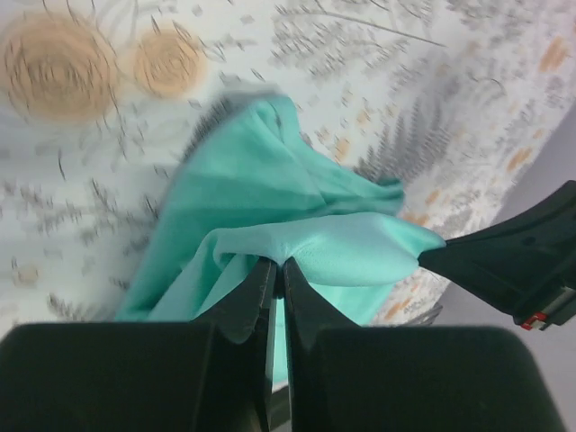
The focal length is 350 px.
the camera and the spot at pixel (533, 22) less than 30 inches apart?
Yes.
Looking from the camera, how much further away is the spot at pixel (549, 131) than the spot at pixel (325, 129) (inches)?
13.4 inches, approximately.
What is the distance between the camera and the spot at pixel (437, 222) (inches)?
It's 18.8 inches away.
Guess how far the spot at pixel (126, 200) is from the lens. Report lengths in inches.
About 6.8 inches.
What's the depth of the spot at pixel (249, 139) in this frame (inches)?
Looks like 7.5 inches.
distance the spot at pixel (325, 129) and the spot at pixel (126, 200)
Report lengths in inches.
Best guess: 5.2 inches.
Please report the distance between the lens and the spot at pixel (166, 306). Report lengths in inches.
6.9 inches.
